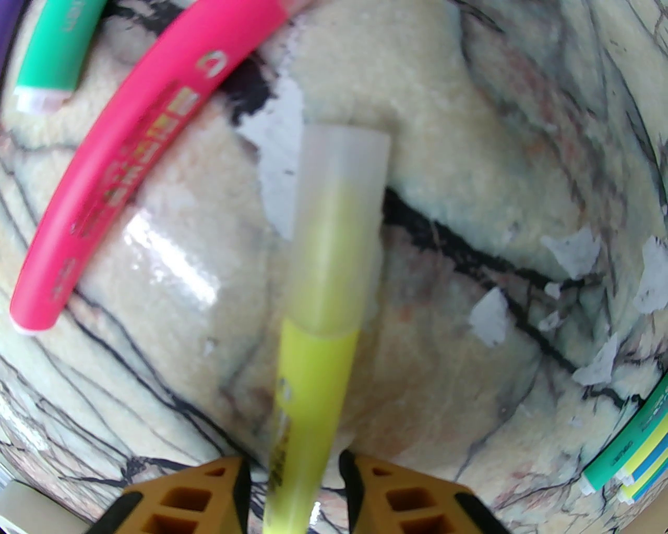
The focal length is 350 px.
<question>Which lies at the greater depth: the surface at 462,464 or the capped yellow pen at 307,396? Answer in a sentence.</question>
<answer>Of the surface at 462,464 and the capped yellow pen at 307,396, the camera is farther from the surface at 462,464.</answer>
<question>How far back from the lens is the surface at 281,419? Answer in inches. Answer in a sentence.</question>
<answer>The z-distance from the camera to the surface at 281,419 is 2.8 in.</answer>
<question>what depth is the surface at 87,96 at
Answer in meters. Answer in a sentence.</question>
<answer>The camera sees the surface at 87,96 at a depth of 0.060 m.</answer>
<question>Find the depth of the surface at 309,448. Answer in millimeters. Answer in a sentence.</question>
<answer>The distance from the camera to the surface at 309,448 is 69 mm.</answer>
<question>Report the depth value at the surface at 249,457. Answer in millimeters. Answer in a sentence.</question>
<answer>The surface at 249,457 is at a depth of 93 mm.</answer>
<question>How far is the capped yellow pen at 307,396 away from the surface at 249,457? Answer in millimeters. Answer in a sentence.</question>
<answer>The distance separating the capped yellow pen at 307,396 and the surface at 249,457 is roughly 45 mm.</answer>
